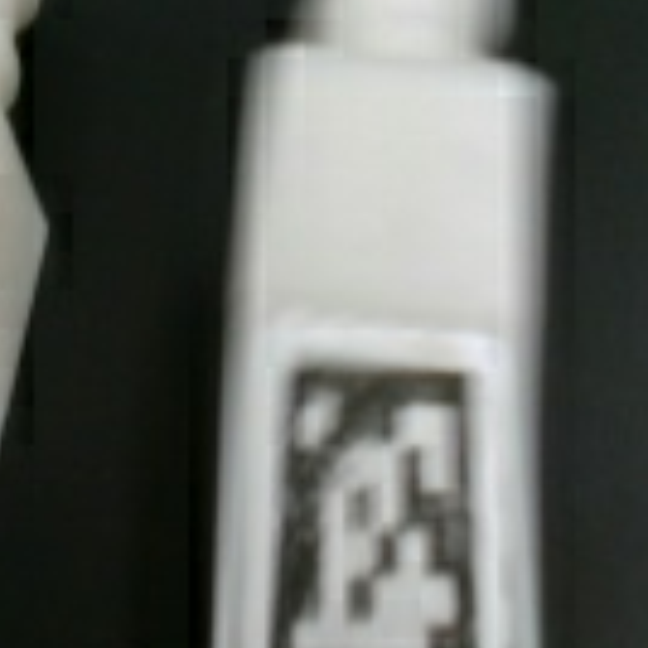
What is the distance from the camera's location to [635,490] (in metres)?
0.11

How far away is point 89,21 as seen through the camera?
0.13 meters

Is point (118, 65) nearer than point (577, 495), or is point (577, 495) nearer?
point (577, 495)

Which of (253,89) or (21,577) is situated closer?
(21,577)

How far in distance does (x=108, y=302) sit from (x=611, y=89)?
0.270ft

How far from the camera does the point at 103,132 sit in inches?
4.90

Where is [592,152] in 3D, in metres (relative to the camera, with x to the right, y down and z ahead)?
(0.042, -0.015, 0.122)

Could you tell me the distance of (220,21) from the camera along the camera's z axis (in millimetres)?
130

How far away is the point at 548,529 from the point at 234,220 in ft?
0.17

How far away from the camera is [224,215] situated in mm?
120

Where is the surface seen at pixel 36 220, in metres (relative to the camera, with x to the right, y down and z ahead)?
(-0.043, -0.009, 0.114)

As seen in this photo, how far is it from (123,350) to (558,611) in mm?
65

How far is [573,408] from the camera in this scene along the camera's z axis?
0.362 ft

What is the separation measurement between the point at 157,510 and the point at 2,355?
25 mm

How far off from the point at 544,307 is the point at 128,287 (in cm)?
6.3

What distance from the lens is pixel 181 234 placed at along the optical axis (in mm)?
119

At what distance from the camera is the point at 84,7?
5.17 inches

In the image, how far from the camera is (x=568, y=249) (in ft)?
0.38

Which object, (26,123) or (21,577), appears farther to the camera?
(26,123)

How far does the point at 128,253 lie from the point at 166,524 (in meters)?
0.03

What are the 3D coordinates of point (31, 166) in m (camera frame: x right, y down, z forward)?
(-0.047, -0.014, 0.123)
